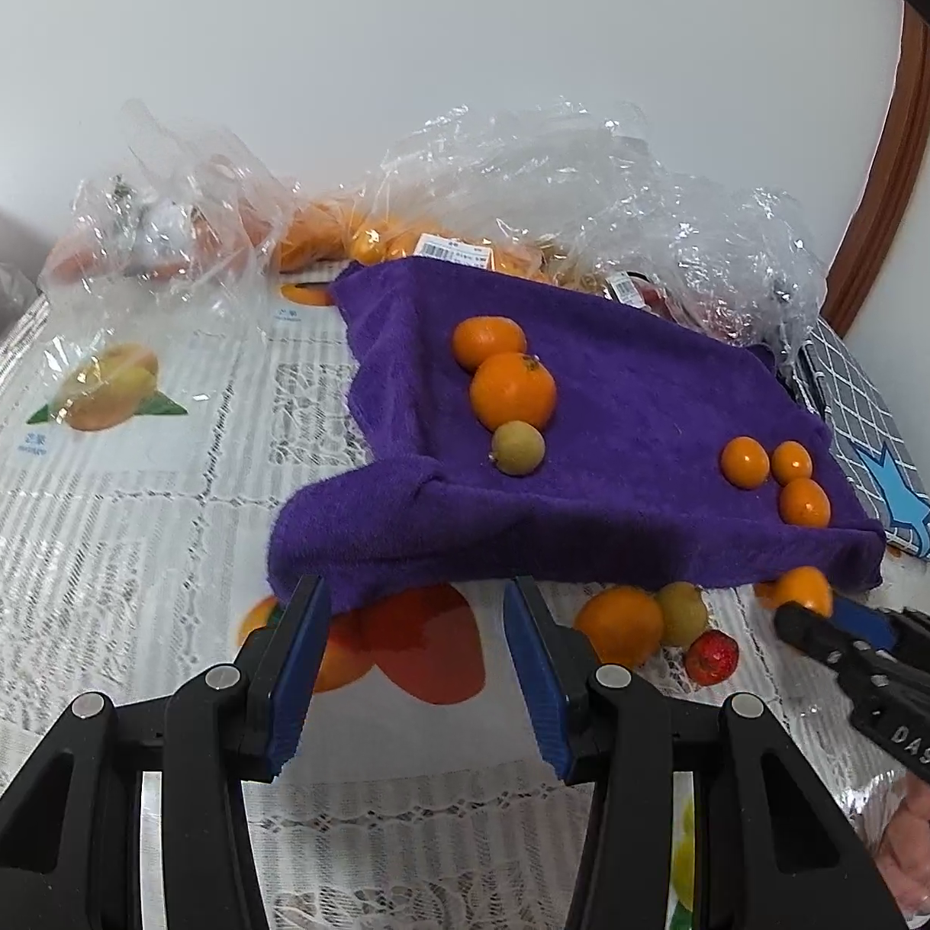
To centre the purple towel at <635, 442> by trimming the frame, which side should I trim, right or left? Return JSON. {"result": "left"}
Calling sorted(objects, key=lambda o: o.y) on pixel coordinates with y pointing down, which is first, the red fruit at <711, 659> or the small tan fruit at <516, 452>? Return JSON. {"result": "the small tan fruit"}
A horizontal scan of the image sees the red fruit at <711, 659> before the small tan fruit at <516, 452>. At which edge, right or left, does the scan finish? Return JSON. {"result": "left"}
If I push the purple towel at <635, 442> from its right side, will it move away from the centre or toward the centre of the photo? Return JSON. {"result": "toward the centre"}
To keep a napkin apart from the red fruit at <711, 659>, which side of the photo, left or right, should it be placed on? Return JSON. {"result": "left"}
